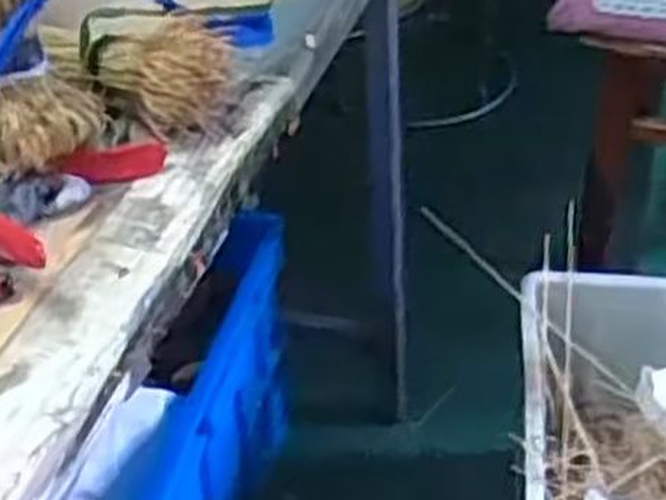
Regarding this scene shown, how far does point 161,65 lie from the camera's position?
0.714 m

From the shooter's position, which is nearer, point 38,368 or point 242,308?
point 38,368

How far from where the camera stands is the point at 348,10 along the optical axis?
3.669ft

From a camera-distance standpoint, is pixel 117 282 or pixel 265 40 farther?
pixel 265 40

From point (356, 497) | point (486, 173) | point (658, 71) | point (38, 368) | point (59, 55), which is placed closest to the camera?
point (38, 368)

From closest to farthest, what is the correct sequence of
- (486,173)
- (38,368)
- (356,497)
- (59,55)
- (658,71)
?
(38,368) → (59,55) → (356,497) → (658,71) → (486,173)

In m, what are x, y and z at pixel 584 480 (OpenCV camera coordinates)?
(0.225, 0.209, 1.078)

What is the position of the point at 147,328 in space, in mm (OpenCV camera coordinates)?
(-105, 45, 624)

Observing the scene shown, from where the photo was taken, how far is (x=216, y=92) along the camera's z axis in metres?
0.753

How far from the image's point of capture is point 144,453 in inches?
40.56

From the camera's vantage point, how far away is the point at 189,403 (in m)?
1.104

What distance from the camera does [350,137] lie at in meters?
1.305

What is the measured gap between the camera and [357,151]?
4.340 feet

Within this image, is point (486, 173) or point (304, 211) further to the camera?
point (486, 173)

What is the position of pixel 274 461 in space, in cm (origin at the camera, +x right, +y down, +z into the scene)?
(-7.0, 24.4, 129.8)

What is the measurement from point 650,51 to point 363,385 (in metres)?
0.564

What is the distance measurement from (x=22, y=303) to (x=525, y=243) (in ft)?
4.212

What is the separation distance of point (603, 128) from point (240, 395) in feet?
2.333

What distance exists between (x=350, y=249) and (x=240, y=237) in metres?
0.165

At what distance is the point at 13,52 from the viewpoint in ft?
2.180

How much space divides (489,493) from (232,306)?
397mm

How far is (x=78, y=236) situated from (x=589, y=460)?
602 mm

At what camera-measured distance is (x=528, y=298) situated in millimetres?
1232
